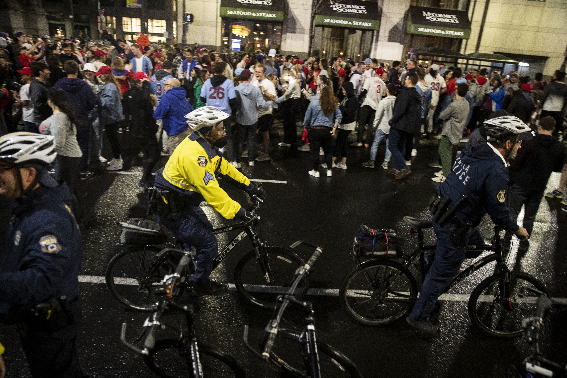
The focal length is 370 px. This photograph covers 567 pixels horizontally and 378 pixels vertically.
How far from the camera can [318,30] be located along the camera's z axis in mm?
27679

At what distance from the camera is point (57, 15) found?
1863 inches

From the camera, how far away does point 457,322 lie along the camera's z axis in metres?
4.05

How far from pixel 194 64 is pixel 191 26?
17.3 m

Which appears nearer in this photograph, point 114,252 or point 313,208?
point 114,252

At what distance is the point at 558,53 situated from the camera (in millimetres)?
27582

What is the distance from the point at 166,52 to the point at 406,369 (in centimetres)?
1627

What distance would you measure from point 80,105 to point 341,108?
5.18 metres

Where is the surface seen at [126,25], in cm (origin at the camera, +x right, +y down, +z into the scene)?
(-1924, -2004, 4498)

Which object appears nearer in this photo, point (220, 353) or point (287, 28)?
point (220, 353)

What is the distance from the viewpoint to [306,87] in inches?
542

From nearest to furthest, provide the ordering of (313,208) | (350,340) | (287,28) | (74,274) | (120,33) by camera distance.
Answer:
(74,274), (350,340), (313,208), (287,28), (120,33)

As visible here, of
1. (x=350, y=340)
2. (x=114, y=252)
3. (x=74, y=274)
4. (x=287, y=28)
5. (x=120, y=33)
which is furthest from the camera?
(x=120, y=33)

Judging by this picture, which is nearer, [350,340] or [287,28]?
[350,340]

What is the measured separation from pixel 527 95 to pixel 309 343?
1130 centimetres

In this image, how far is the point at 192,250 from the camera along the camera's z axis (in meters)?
3.98

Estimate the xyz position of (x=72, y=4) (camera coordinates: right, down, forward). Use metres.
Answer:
(-26.83, -23.53, 46.72)

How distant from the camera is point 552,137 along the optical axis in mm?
5133

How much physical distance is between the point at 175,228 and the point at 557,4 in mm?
33965

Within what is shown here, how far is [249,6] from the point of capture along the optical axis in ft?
83.2

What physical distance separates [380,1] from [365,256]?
90.0 feet

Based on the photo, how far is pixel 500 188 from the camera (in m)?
3.24

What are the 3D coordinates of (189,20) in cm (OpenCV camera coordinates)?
(-621, -1115, 2433)
